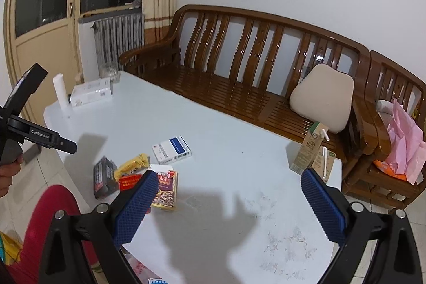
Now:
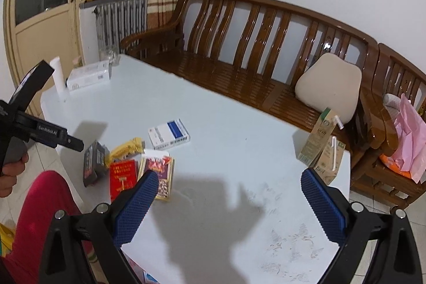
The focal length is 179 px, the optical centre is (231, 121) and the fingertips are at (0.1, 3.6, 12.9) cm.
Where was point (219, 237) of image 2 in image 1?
[220, 241]
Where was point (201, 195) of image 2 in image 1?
[205, 203]
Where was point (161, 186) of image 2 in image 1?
[167, 197]
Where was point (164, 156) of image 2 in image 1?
[169, 170]
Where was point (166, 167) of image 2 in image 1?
[171, 180]
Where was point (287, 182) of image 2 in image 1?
[282, 190]
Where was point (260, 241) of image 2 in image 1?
[258, 242]
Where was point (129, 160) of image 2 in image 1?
[137, 174]
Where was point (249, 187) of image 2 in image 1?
[245, 196]
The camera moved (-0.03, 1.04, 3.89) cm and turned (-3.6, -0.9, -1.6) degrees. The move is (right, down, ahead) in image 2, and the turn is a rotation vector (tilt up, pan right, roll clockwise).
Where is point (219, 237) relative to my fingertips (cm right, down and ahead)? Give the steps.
Same point in image 1: (220, 241)
Lens distortion: too large to triangulate
Estimated depth ≈ 24.5 cm
Right of the camera ≈ -1.9 cm
Down from the camera ≈ 18.8 cm
Offset = (right, down, depth) - fingertips = (-1.9, 18.8, 24.5) - (0.1, 3.6, 12.9) = (-2.0, 15.2, 11.6) cm
Would the fingertips close on that exact spot? no
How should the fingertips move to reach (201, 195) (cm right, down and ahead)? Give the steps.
Same point in image 1: (205, 203)
Lens distortion: small
Corrected for the turn = (205, 203) rotated by (3.6, 0.9, 1.6) degrees = (206, 189)
Parallax in y = 189 - 195 = -6 px, too small to triangulate
Estimated depth ≈ 30.2 cm
Right of the camera ≈ -5.4 cm
Down from the camera ≈ 13.4 cm
Offset = (right, down, depth) - fingertips = (-5.4, 13.4, 30.2) - (0.1, 3.6, 12.9) = (-5.5, 9.8, 17.3) cm
Would the fingertips close on that exact spot? no
